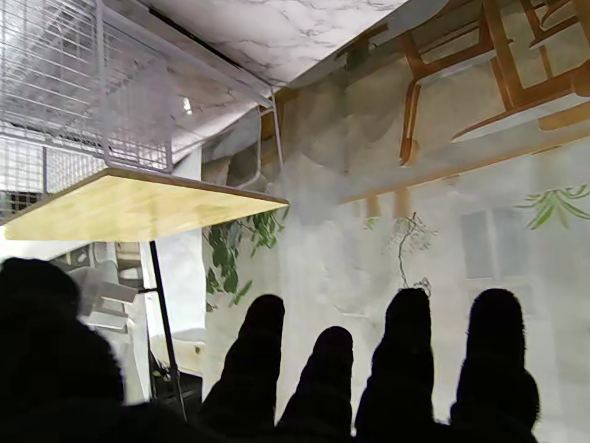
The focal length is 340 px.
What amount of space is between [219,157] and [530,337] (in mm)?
904

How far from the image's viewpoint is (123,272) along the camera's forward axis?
1505 mm

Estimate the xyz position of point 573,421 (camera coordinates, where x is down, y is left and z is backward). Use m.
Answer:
(0.225, -0.314, -0.353)

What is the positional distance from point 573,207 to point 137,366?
5.704 ft

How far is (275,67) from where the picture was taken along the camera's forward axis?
1.546 ft

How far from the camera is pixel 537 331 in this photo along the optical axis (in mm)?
394

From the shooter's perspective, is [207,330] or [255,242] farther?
[207,330]

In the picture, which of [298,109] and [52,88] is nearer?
[52,88]

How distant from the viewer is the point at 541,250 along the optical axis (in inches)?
16.16

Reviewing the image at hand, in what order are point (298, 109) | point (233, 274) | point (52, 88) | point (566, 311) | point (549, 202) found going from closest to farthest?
point (566, 311)
point (549, 202)
point (52, 88)
point (298, 109)
point (233, 274)

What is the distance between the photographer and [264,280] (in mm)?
820

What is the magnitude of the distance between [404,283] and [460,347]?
0.12 meters

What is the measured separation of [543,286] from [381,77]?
45.5 cm

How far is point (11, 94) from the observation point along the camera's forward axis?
1.517 ft

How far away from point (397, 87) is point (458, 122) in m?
0.14

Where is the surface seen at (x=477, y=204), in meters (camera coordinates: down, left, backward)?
(-0.024, -0.266, -0.479)

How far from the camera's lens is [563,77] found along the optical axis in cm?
43.1

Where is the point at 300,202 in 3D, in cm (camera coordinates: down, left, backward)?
(-4.1, -1.4, -75.5)

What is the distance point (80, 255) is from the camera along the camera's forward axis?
204.1 cm

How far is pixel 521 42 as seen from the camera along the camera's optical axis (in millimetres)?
478

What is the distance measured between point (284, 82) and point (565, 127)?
38.2 centimetres

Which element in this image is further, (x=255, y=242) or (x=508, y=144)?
(x=255, y=242)

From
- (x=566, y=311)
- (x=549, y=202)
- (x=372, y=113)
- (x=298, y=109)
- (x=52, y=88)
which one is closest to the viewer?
(x=566, y=311)
